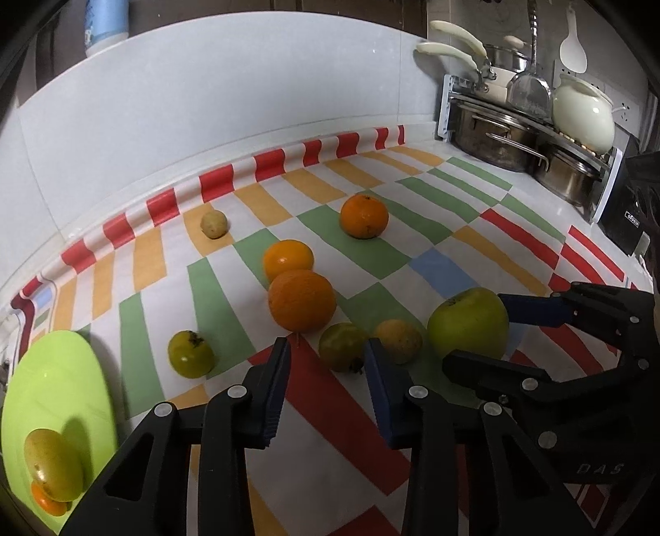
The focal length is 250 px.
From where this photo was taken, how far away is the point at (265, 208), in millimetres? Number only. 265
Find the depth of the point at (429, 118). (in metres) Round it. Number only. 0.46
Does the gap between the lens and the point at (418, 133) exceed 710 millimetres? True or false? false
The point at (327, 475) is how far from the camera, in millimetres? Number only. 98
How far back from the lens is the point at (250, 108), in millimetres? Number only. 262
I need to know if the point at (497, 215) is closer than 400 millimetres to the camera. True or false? true
